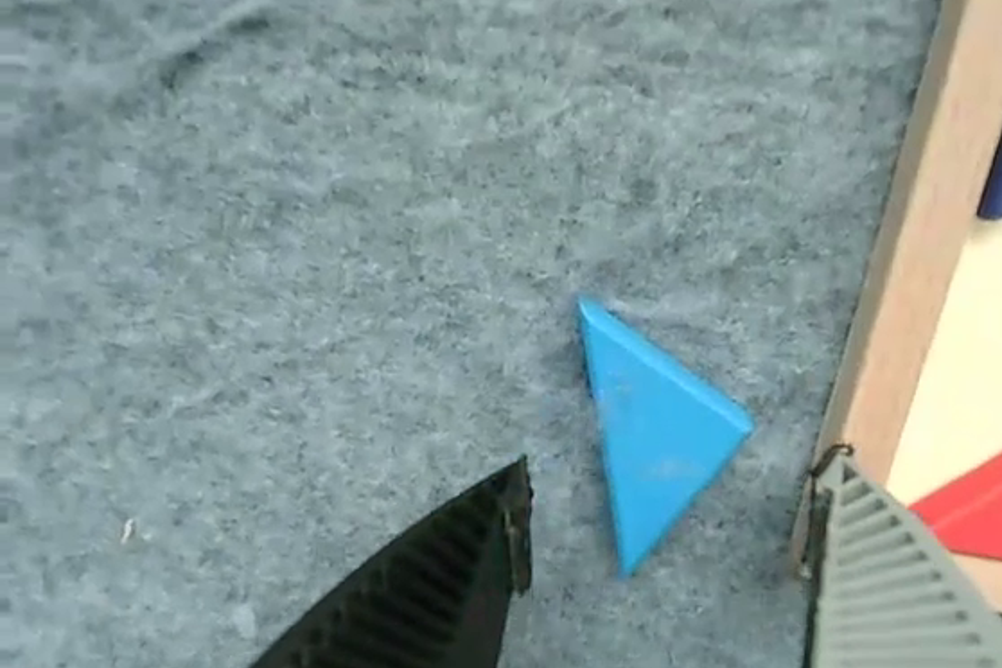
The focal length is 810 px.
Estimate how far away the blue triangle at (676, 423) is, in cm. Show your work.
Actual span ≈ 2.4 cm
Opposite edges: (600, 436), (746, 412)
Apparent span = √((746 − 600)² + (436 − 412)²) = 148 px
Depth = focal length × actual span / apparent span = 810 × 2.4 / 148 = 13.1 cm
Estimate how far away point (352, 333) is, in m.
0.133
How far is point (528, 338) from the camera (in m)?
0.133
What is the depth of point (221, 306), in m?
0.133
